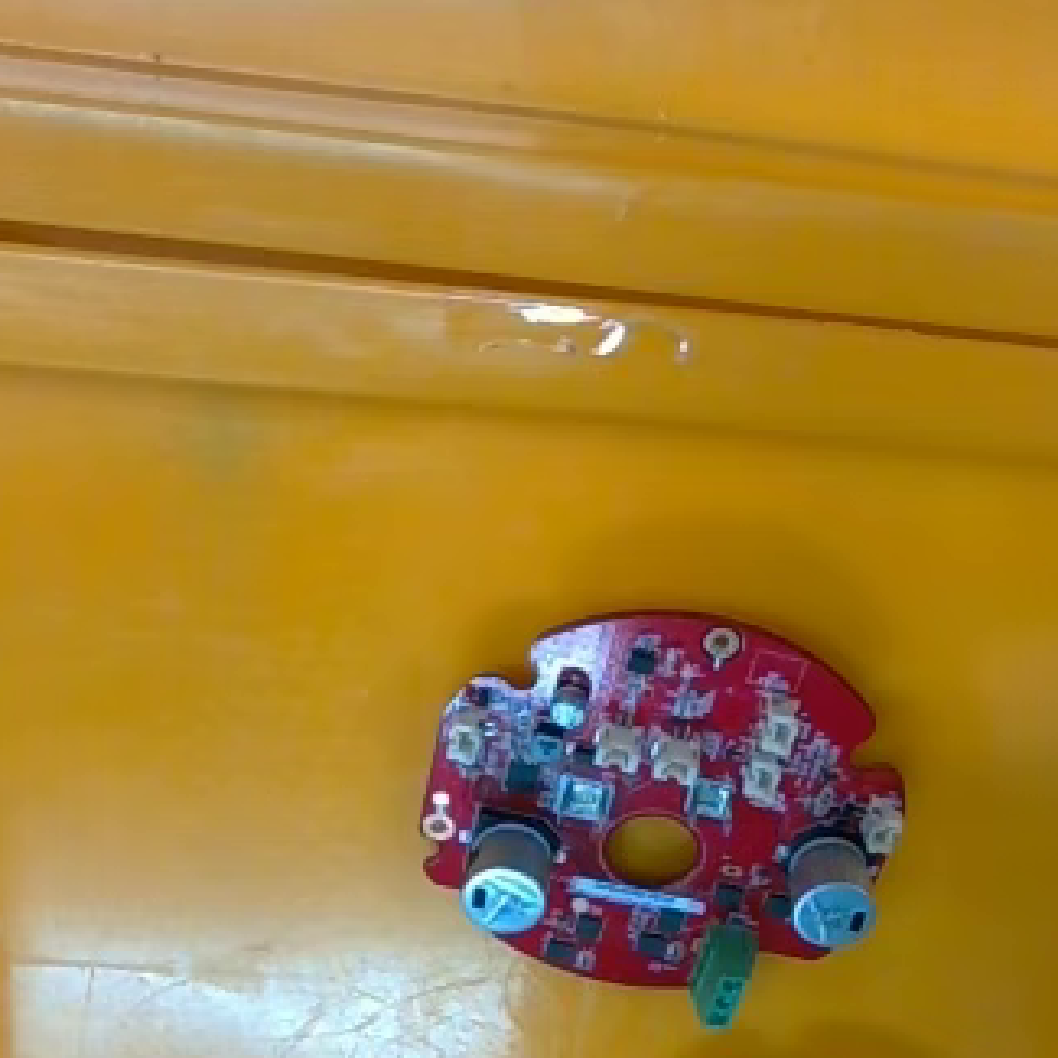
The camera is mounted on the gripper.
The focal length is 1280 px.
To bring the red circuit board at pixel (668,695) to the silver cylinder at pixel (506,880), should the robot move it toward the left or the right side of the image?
left
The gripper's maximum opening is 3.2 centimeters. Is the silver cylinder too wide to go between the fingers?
No.
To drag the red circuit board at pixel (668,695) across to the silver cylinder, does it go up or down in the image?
down
